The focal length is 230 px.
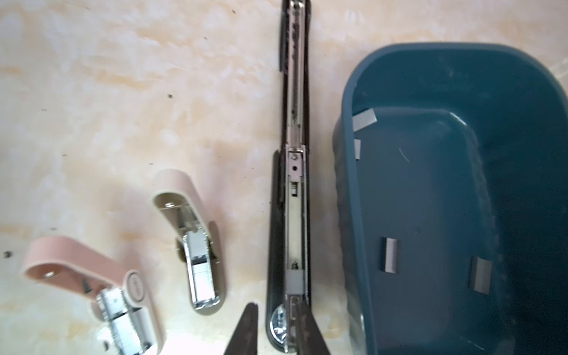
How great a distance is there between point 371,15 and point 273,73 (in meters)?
0.125

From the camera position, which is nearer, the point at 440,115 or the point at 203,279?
the point at 203,279

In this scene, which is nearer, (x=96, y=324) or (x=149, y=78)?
(x=96, y=324)

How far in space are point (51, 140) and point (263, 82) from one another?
19.2 cm

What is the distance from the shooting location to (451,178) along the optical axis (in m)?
0.215

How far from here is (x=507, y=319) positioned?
0.191m

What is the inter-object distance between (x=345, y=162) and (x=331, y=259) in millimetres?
90

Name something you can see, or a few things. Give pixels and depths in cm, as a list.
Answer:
- beige small stapler [196, 245]: 16.4 cm
- blue bin [349, 193]: 13.7 cm
- pink stapler [95, 274]: 13.2 cm
- long black stapler [292, 193]: 17.3 cm

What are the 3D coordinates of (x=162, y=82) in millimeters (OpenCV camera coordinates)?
(-114, -82, 211)

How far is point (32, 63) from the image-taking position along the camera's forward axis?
20.2cm

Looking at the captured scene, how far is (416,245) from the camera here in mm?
200

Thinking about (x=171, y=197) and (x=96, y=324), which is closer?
(x=171, y=197)

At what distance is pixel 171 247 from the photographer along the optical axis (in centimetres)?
18.2

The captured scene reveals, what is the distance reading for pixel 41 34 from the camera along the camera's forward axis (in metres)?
0.208

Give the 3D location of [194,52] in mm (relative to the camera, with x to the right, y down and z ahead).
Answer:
(-87, -113, 220)

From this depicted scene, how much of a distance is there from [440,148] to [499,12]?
0.180 meters

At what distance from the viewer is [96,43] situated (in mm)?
212

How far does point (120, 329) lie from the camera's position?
0.151 metres
